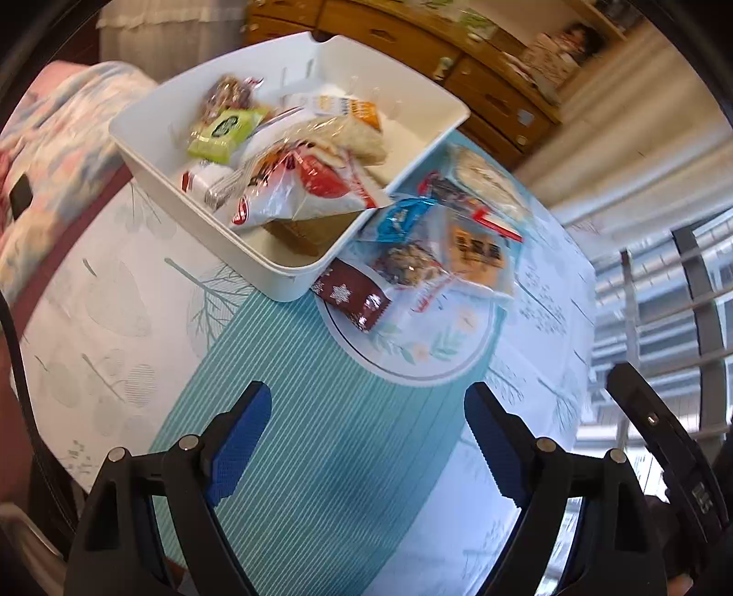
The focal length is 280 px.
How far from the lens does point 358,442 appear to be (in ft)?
0.699

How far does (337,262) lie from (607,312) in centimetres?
59.9

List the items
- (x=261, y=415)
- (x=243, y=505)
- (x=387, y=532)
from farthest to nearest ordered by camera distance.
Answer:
(x=387, y=532) > (x=243, y=505) > (x=261, y=415)

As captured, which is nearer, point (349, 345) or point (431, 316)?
point (349, 345)

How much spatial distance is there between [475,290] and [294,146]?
207 millimetres

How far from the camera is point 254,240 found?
22.8 cm

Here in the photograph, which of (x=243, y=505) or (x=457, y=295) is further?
(x=457, y=295)

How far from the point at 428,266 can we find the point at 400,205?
6.9 cm

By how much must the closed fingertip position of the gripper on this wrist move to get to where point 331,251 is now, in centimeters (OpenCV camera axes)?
(-1.8, -6.7, 2.1)

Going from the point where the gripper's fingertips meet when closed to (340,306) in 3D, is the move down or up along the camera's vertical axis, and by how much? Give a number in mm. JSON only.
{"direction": "up", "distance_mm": 39}

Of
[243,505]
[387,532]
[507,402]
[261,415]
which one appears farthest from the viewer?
[507,402]

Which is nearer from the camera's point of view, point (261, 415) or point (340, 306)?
point (261, 415)

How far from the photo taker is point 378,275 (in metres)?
0.245

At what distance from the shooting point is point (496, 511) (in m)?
0.233

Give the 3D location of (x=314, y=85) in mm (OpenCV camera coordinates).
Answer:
(-73, -332, 312)

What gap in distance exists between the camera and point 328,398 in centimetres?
21.6

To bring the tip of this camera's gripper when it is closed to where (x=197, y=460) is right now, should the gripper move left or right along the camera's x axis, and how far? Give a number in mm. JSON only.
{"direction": "left", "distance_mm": 48}

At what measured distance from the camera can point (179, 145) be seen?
22.0 cm

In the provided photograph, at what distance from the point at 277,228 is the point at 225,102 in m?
0.153

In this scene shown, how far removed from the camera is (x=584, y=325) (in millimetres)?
366

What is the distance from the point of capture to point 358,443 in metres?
0.213

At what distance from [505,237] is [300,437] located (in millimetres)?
284

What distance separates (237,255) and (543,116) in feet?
2.898

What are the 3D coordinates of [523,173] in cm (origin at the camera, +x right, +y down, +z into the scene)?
(47.1, -40.9, 66.7)

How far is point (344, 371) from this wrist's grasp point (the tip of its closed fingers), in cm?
9.8

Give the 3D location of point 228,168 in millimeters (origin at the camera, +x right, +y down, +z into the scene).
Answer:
(-114, -120, 195)

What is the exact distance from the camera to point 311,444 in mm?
201
